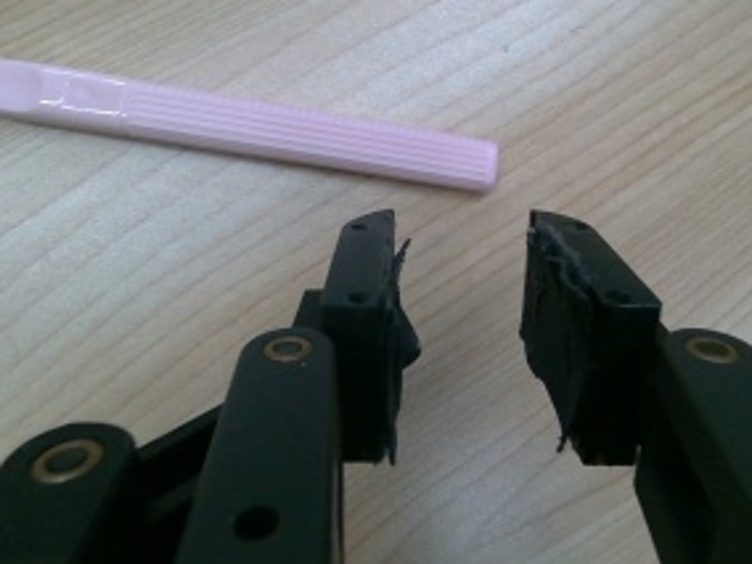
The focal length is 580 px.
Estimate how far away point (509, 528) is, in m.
0.138
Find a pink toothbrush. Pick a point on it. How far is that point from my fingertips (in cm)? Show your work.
Where the fingertips would meet: pixel (456, 262), depth ~ 11.2 cm
Pink toothbrush: pixel (43, 94), depth ~ 12.3 cm
Ahead = object depth - fingertip depth = 12.3 - 11.2 = 1.1 cm
Right of the fingertips ~ -8.8 cm
Down from the fingertips ~ -3.6 cm
Total distance = sqrt(ahead**2 + right**2 + down**2) = sqrt(1.1**2 + (-8.8)**2 + (-3.6)**2) = 9.6 cm
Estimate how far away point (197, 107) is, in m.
0.128
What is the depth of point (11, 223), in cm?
12.4
